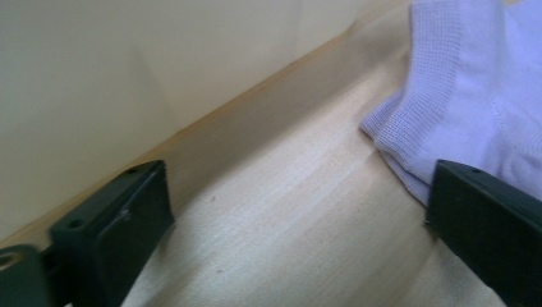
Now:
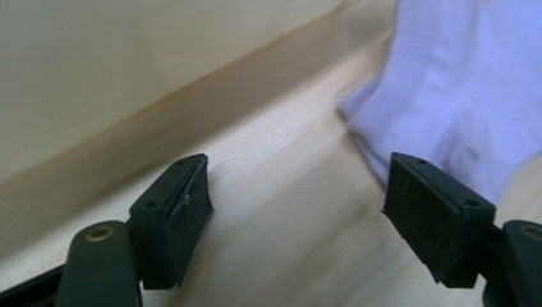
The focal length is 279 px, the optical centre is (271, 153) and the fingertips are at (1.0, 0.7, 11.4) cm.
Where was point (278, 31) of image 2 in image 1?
[289, 57]
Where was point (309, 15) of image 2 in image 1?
[320, 39]
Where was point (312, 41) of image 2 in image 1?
[326, 65]
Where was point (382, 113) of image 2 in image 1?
[412, 125]
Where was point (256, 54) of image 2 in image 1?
[268, 83]
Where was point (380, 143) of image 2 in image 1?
[415, 160]
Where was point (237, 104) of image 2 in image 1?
[252, 134]
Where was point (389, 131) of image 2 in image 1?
[424, 145]
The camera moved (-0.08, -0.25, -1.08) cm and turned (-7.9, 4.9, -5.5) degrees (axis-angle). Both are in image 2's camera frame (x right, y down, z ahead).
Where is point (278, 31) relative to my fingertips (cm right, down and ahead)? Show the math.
Same point in image 1: (289, 57)
Lens distortion: small
With the camera's turn undone = (289, 57) rotated by (7.9, -4.9, 5.5) degrees = (277, 13)
Shift in y = 13 - 31 = -18 px
Pixels from centre = 13 - 153 = -140 px
Depth = (focal length × move down - pixels from centre × move ahead) / shift = (279 × (-0.25) - (-140) × (-1.08)) / (-18) = (-69.75 - 151.2) / (-18) = -220.95 / (-18) = 12.3 cm
Right of the camera = (x - centre x) × depth / focal length = (278 - 271) × 12.3 / 279 = 0.3 cm
Down from the camera = (y - centre y) × depth / focal length = (31 - 153) × 12.3 / 279 = -5.4 cm
Offset = (right, down, depth) - fingertips = (0.3, -5.4, 12.3) - (1.0, 0.7, 11.4) = (-0.7, -6.1, 0.9) cm
Between the fingers? no
